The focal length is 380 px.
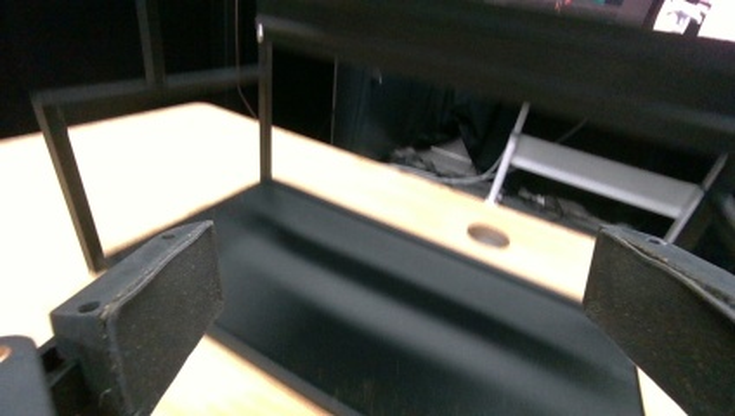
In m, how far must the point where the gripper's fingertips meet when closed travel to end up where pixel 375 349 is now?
0.144

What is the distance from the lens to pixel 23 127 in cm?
92.2

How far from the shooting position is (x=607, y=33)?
7.63 inches

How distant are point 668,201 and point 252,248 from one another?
62.10 inches

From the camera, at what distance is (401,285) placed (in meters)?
0.285

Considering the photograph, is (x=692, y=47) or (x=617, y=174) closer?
(x=692, y=47)

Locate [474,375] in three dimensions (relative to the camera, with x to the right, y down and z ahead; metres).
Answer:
(0.065, 0.102, 0.228)

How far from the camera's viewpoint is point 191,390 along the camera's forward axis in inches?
7.56

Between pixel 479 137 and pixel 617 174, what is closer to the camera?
pixel 617 174

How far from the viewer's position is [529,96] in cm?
21.8

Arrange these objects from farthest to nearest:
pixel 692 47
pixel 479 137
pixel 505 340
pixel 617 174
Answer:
pixel 479 137
pixel 617 174
pixel 505 340
pixel 692 47

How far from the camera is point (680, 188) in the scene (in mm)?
1332

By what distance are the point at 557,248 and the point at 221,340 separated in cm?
30.7

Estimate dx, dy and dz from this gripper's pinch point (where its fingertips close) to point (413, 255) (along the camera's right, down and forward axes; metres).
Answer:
(0.030, 0.034, 0.205)

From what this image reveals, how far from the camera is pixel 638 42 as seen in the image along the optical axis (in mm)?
190

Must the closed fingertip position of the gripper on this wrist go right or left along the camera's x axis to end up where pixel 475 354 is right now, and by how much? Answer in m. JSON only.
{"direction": "right", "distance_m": 0.061}

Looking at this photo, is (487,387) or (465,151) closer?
(487,387)

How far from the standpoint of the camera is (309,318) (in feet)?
0.800

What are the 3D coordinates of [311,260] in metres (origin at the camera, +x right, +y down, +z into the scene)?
(-0.043, 0.041, 0.290)

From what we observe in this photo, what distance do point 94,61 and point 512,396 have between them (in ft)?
3.979

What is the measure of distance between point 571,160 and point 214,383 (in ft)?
4.964

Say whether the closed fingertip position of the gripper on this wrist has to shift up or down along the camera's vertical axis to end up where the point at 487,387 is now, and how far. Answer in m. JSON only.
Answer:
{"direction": "down", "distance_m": 0.100}

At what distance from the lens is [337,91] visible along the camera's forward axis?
1.417 m

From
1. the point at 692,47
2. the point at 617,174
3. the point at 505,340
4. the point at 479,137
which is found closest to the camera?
the point at 692,47

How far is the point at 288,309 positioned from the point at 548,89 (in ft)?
0.680

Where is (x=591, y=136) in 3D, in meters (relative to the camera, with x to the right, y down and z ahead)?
(0.859, -0.275, 1.431)

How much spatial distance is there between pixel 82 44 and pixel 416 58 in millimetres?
1084
